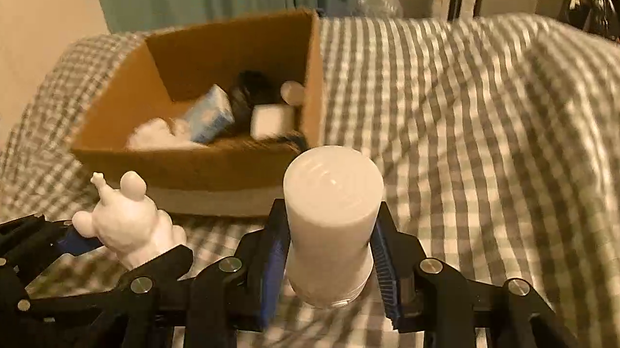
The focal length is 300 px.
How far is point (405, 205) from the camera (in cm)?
23.0
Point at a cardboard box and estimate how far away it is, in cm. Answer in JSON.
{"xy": [234, 177], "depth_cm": 20.8}
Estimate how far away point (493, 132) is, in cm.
23.9
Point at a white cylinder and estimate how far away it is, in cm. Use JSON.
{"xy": [334, 187], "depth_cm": 9.7}
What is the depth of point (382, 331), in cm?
13.9
